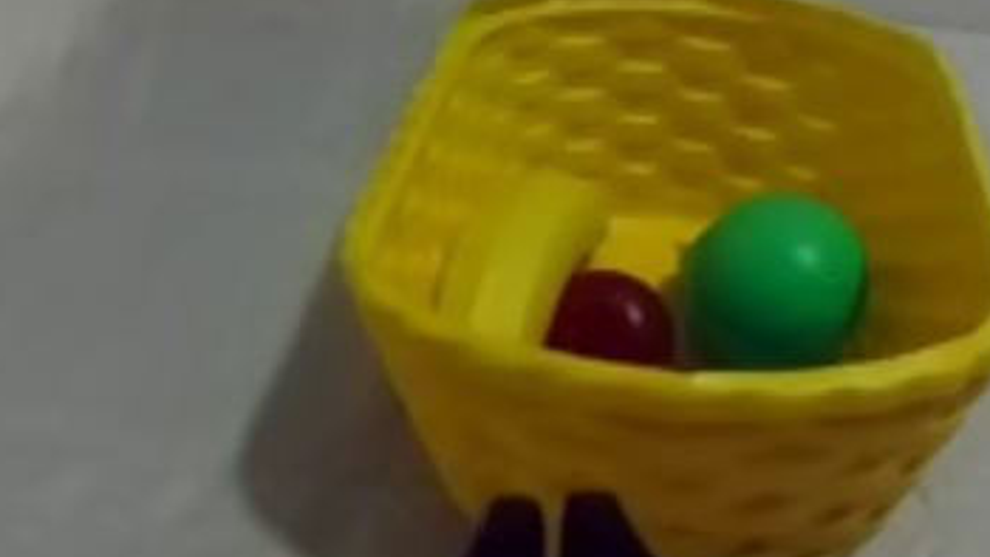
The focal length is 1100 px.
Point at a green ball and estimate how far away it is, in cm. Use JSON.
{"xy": [773, 284], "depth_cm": 36.5}
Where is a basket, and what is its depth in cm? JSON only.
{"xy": [700, 91], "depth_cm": 44.7}
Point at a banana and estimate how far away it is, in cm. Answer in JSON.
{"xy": [530, 238], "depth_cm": 38.3}
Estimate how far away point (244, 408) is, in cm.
39.7
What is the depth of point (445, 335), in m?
0.27
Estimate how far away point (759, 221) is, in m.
0.38
